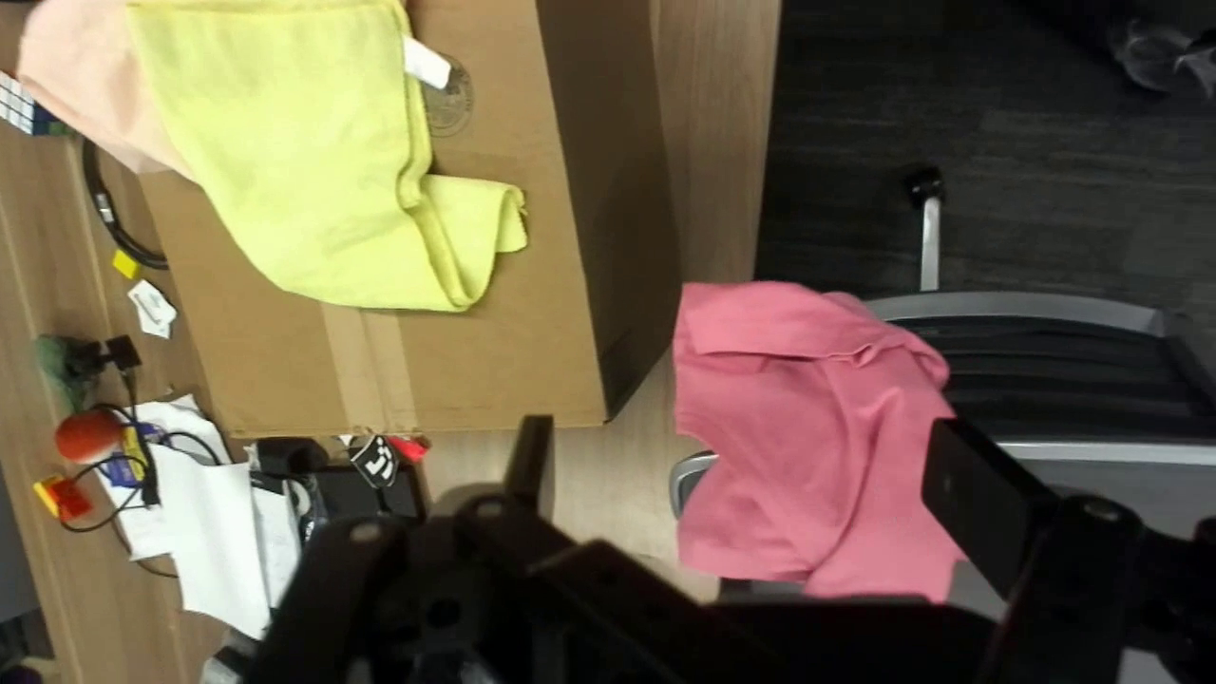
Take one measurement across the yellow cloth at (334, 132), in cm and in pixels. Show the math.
True size ≈ 15.2 cm
Edge pixels: (217, 208), (415, 80)
Size in pixels = √((415 − 217)² + (208 − 80)²) = 236 px
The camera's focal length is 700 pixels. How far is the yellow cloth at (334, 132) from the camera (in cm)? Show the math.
Distance from the camera = focal length × true size / size in pixels = 700 × 15.2 / 236 = 45.1 cm
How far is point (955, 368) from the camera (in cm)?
75.5
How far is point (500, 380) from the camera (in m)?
0.49
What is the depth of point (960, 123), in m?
1.21
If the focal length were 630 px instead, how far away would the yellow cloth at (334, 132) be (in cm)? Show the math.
Distance from the camera = focal length × true size / size in pixels = 630 × 15.2 / 236 = 40.6 cm
